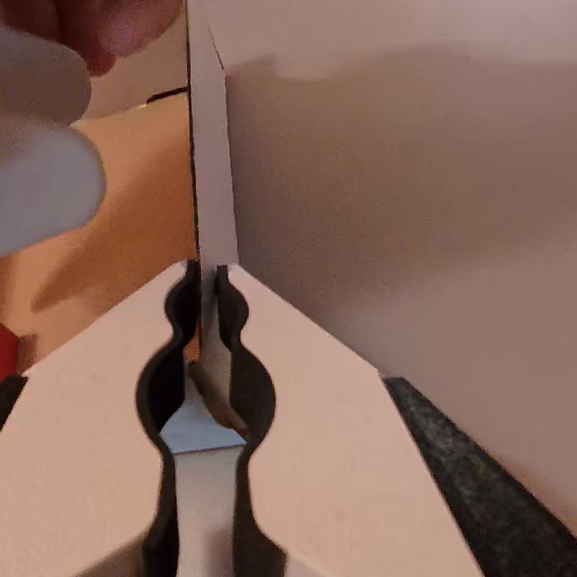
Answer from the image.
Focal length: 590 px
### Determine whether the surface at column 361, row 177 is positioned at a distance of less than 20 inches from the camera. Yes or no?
yes

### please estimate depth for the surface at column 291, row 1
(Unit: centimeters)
25.7 centimeters

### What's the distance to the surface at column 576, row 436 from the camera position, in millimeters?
149 millimeters

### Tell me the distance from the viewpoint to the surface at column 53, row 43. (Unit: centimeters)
15.0 centimeters

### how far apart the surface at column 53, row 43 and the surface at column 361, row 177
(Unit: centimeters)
10.3 centimeters

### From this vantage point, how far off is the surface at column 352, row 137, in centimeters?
21.3 centimeters

